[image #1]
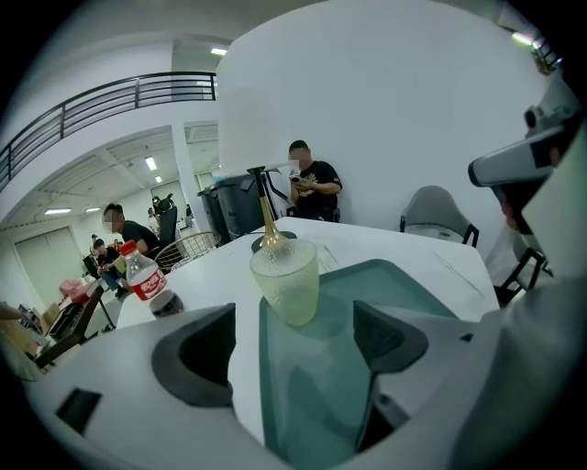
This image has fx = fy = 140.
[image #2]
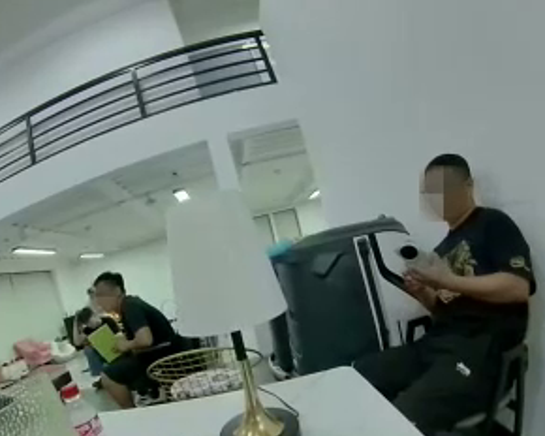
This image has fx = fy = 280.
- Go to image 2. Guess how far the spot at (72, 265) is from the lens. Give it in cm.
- 620.6 centimeters
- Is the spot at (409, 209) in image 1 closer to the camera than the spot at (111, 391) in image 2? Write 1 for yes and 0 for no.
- 1
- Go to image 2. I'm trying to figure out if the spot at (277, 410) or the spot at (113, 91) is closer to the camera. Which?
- the spot at (277, 410)
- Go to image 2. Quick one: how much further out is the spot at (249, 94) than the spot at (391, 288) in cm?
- 186.2 centimeters
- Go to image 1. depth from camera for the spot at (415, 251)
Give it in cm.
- 25.9 centimeters
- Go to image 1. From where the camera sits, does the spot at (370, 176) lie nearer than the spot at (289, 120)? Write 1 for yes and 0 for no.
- 1
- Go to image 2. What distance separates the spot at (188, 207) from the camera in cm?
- 36.1 centimeters
